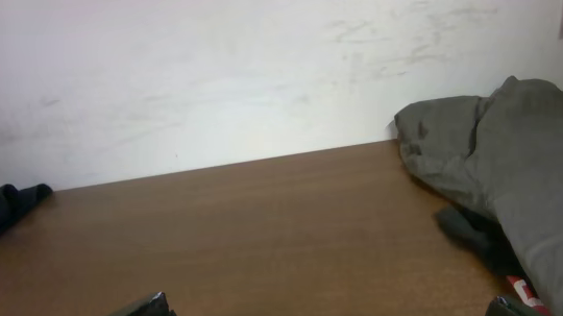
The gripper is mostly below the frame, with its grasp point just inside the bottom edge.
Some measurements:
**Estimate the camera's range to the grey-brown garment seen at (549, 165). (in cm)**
35.4

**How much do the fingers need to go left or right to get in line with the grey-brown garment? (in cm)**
23.3 to the right

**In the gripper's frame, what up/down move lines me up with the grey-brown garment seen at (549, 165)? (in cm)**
5.5 down

